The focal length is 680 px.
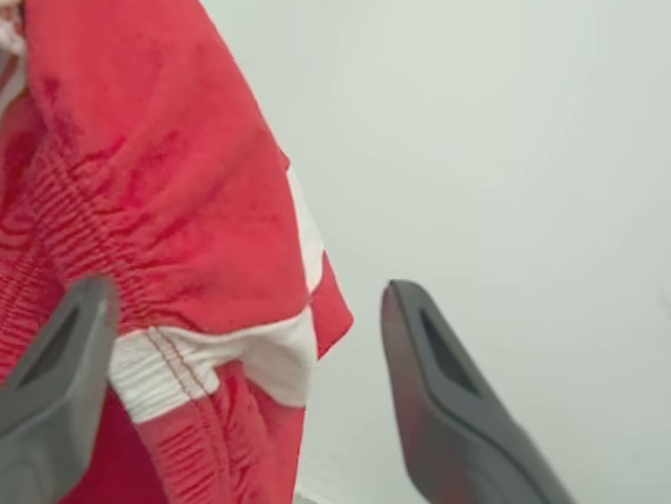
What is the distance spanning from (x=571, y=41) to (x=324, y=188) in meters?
0.266

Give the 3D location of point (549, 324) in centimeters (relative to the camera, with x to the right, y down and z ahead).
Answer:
(20.1, 7.0, 66.5)

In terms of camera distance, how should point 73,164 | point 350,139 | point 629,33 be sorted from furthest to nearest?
point 350,139 → point 629,33 → point 73,164

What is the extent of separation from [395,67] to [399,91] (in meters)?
0.023

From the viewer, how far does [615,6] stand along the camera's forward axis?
23.08 inches

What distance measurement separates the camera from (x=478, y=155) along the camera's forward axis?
2.138 feet

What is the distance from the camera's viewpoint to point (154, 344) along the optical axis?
5.26 inches

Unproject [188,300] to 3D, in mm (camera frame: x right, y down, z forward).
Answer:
(-31, 10, 139)

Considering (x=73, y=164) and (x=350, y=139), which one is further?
(x=350, y=139)

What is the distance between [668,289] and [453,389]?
1.982ft

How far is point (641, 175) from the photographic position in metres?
0.610

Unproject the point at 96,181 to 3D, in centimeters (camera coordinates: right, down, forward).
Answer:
(-4.9, -1.4, 13.1)

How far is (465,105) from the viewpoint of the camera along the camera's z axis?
644 millimetres

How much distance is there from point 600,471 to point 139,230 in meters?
0.661

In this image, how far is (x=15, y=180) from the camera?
5.43 inches

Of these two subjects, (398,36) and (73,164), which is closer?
(73,164)

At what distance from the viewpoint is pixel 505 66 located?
2.053 feet

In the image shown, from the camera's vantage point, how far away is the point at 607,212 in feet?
2.054

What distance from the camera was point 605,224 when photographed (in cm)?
62.9

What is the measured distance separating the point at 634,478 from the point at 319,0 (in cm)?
55.9

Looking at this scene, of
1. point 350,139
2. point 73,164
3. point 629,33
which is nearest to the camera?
point 73,164

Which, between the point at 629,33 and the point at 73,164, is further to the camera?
the point at 629,33

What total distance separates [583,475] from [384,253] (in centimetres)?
29.5
